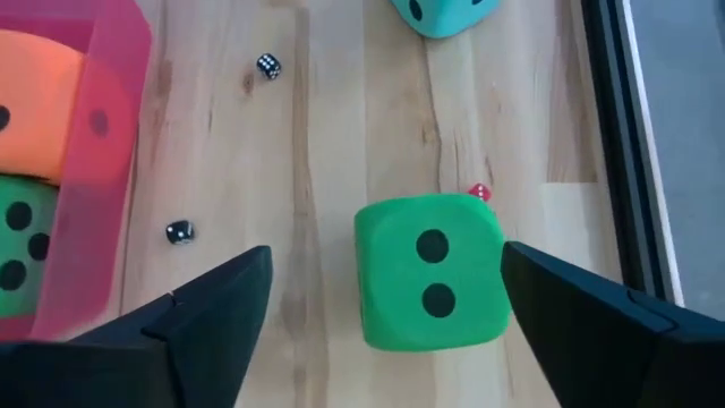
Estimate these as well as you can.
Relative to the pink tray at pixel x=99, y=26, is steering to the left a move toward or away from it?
toward
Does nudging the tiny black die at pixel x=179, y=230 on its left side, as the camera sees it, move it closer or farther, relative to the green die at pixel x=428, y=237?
closer
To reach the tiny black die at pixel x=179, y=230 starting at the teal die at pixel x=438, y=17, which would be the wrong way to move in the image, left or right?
right
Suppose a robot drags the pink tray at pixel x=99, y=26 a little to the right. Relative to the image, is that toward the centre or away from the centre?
toward the centre
